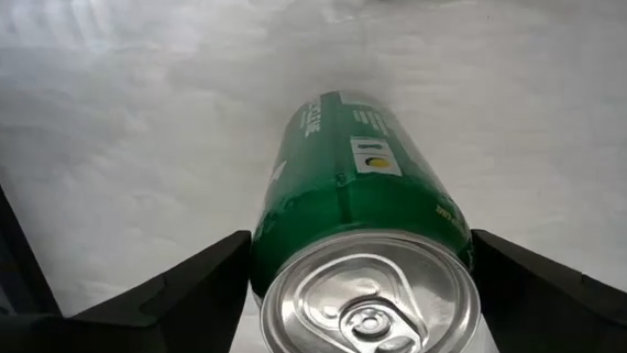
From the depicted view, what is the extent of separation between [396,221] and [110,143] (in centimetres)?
17.4

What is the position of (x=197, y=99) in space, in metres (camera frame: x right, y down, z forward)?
(-0.060, -0.040, 0.186)

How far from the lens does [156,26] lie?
17.3 cm

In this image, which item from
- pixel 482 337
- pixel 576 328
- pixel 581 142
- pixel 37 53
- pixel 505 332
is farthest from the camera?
pixel 482 337

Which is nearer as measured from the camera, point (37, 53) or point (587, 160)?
point (37, 53)

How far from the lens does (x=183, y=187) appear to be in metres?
0.204

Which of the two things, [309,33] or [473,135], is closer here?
[309,33]

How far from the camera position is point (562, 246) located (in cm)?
23.4

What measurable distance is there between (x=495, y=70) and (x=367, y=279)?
15.9 cm

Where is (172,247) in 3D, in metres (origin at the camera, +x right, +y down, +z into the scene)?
(-0.086, 0.044, 0.218)

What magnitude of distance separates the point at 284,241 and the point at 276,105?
12.0 cm

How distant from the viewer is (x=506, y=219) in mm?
223

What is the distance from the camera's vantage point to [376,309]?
8.0 cm

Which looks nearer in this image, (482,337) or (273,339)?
(273,339)

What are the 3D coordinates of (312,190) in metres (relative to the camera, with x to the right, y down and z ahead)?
(0.000, 0.003, 0.085)

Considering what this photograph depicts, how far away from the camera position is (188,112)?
189 mm

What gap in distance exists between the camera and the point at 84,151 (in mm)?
194

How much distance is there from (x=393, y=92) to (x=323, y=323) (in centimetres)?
13.9

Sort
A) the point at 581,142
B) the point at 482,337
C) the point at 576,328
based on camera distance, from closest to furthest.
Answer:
1. the point at 576,328
2. the point at 581,142
3. the point at 482,337

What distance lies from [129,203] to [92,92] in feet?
0.207

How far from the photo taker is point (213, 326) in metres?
0.080

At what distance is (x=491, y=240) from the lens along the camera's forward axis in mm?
94

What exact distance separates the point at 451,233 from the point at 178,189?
16.4 centimetres
